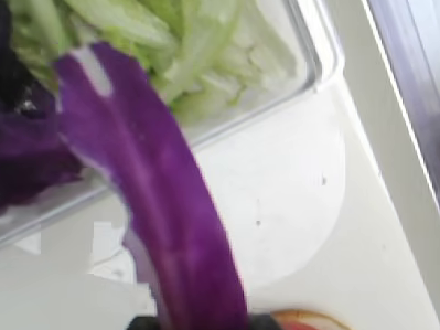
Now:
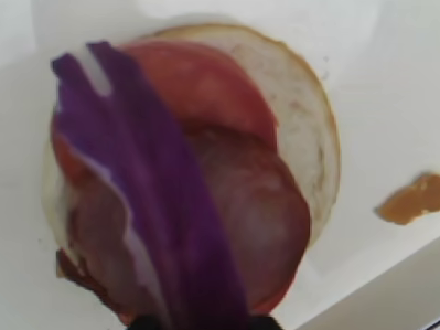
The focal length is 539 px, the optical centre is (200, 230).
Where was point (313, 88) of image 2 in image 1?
out of view
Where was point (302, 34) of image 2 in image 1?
[353, 318]
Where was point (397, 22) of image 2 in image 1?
[402, 317]
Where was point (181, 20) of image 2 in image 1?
[293, 305]
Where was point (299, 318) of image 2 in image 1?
out of view
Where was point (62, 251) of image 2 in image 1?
out of view
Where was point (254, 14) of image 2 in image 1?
[330, 306]
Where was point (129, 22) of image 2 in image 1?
[267, 304]
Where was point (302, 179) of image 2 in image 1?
out of view
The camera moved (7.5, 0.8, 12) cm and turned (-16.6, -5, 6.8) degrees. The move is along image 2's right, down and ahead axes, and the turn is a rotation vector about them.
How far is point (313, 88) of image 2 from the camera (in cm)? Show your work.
In image 1: out of view, so can't triangulate
Depth by eye: about 14.9 cm
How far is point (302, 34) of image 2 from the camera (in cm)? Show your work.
In image 1: (353, 318)
Lens distortion: small
With the camera's turn undone = (353, 318) rotated by (16.6, 5, -6.8) degrees = (406, 139)
Parallax in y = 139 - 34 = 105 px
Pixels from centre = 139 - 230 = -91 px
Depth = (focal length * move down - pixels from centre * move ahead) / parallax = (539 * 0.8 - (-91) * 12) / 105 = (431.2 - (-1092)) / 105 = 1523.2 / 105 = 14.5 cm
